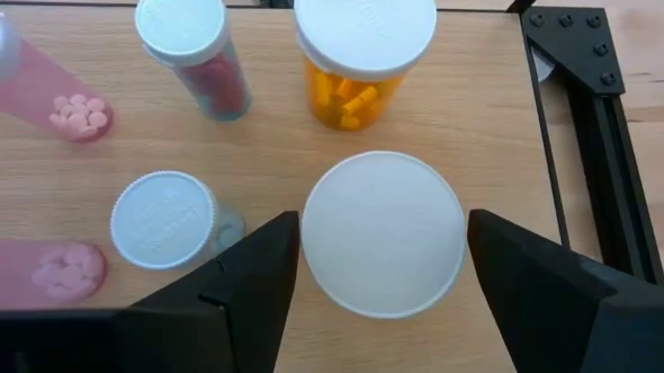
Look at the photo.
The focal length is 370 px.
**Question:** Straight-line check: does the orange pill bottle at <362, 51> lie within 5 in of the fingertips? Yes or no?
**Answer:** Yes

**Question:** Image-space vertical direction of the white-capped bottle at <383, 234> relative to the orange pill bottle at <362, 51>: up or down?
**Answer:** down

